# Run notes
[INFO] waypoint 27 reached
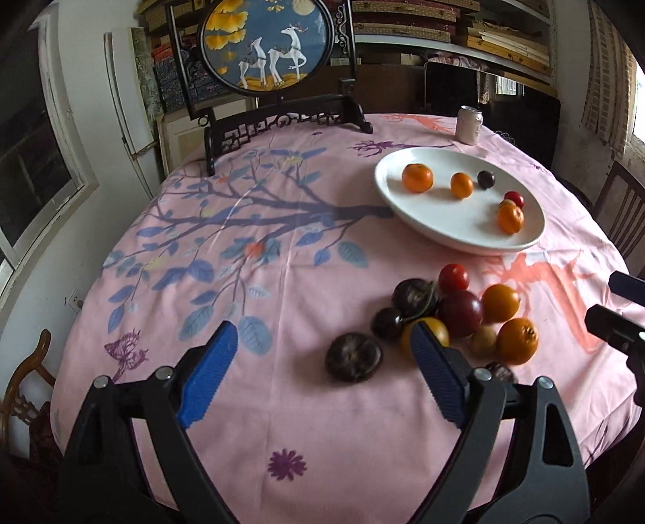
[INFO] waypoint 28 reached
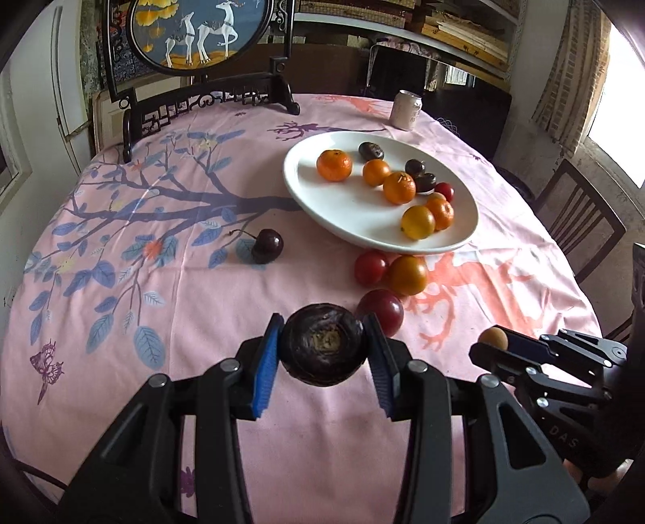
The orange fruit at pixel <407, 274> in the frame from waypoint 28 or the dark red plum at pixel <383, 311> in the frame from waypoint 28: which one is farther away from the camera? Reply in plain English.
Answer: The orange fruit is the more distant one.
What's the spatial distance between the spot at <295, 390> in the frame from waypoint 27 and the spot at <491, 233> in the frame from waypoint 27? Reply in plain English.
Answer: Around 28.0 cm.
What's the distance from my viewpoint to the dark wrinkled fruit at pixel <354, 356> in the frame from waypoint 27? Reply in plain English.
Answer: I'd say 16.4 cm.
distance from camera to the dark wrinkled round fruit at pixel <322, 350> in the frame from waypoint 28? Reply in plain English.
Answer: That's 10.2 cm.
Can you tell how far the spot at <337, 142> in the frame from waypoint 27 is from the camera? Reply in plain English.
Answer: It's roughly 48.6 cm from the lens.
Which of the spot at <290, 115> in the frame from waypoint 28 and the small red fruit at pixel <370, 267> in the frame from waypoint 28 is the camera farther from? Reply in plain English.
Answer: The spot at <290, 115> in the frame from waypoint 28 lies farther out.
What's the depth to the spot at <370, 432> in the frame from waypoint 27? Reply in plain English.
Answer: The camera is 13.7 cm from the spot at <370, 432> in the frame from waypoint 27.
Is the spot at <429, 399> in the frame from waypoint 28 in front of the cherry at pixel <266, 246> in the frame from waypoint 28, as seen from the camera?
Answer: yep
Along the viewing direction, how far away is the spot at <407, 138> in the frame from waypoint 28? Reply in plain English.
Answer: Approximately 46.5 cm.
